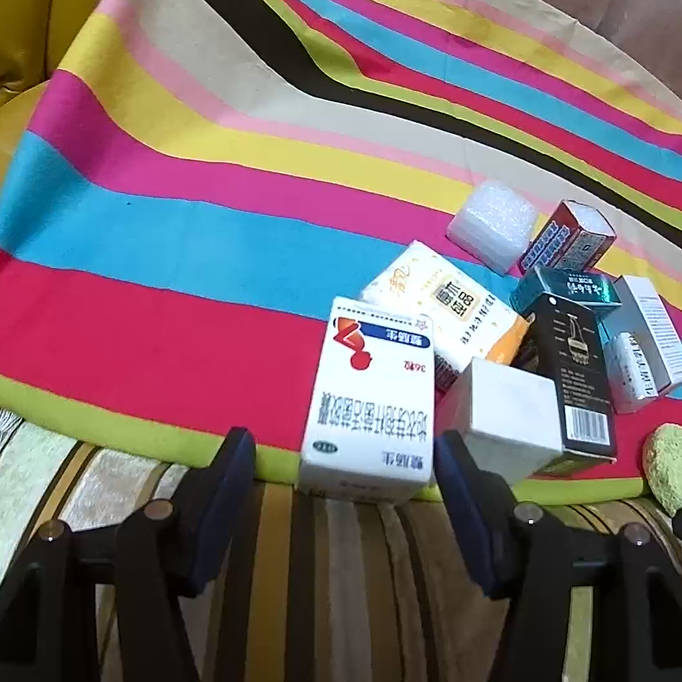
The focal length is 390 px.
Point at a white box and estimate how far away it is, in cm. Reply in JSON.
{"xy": [366, 446], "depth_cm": 11.7}
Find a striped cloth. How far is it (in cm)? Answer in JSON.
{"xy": [261, 113], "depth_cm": 26.1}
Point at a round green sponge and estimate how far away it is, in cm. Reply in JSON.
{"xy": [665, 452], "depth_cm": 16.5}
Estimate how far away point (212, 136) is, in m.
0.236
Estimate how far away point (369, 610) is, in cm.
9.6
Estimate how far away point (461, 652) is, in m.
0.086
